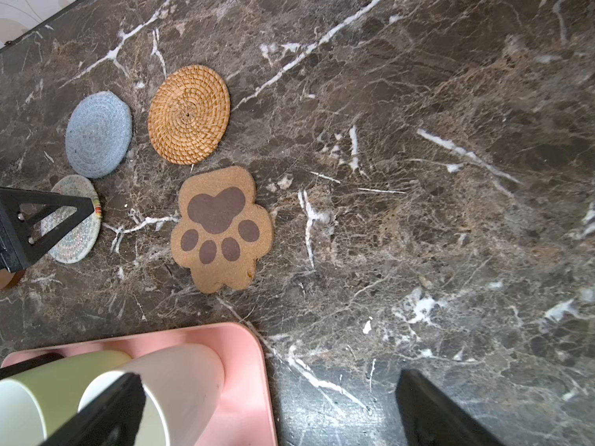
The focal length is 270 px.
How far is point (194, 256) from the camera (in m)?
0.285
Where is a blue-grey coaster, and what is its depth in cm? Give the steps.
Position in the image: (98, 130)
Edge pixels: (82, 175), (114, 94)
Apparent size = √((114 - 82)² + (175 - 94)²) = 87 px
True size ≈ 10.5 cm
Depth = focal length · true size / apparent size = 270 · 10.5 / 87 = 32.6 cm
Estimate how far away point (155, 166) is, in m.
0.315
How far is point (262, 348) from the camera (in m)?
0.255
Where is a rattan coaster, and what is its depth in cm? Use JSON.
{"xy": [188, 120], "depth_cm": 29.8}
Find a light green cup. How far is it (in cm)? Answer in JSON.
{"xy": [14, 413], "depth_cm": 24.0}
